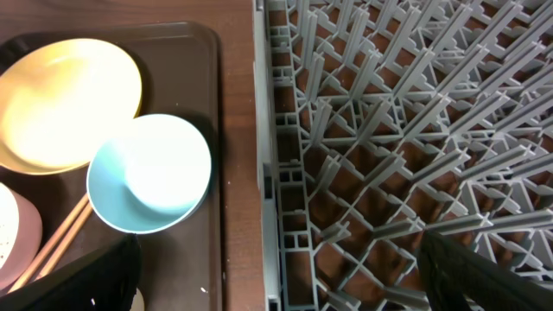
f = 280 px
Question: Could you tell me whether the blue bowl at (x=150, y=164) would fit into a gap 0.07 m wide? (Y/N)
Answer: N.

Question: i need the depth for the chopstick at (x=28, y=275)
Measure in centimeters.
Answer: Approximately 27.4 cm.

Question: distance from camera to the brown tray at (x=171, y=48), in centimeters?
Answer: Approximately 37.9 cm.

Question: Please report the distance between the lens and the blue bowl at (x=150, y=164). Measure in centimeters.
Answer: Approximately 30.6 cm.

